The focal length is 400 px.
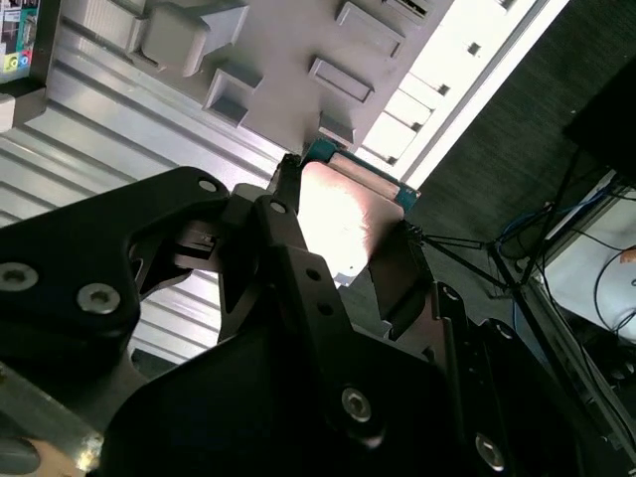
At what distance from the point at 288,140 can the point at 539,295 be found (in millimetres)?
1035

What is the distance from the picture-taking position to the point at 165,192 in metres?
0.093

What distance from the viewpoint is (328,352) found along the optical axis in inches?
2.70

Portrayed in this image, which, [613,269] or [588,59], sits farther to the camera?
[613,269]

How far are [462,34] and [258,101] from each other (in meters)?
0.184

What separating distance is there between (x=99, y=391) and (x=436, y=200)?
1.355 meters

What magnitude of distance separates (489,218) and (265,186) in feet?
3.777

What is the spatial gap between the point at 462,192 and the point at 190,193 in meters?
1.328

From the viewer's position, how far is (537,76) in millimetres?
1097

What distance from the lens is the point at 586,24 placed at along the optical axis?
1.021 metres

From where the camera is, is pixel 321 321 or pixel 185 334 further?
pixel 185 334

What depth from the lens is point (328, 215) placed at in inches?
5.79

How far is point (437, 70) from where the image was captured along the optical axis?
343mm

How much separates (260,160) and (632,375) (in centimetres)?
200.0

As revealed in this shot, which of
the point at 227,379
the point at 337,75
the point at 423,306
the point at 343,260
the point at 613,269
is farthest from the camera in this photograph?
the point at 613,269

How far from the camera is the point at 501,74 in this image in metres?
0.342

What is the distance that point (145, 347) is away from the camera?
1.825 ft

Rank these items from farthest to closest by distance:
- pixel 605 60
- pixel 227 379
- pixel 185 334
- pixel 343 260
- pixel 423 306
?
pixel 605 60, pixel 185 334, pixel 343 260, pixel 423 306, pixel 227 379

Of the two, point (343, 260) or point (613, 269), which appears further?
point (613, 269)

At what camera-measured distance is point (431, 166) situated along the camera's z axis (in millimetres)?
392

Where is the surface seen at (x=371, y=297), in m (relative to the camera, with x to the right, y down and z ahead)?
(0.220, 0.245, 1.588)

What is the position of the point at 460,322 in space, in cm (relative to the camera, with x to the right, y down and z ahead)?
(3.7, 2.2, 10.1)

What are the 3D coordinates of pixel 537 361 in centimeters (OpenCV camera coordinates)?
(5.9, 3.3, 10.5)
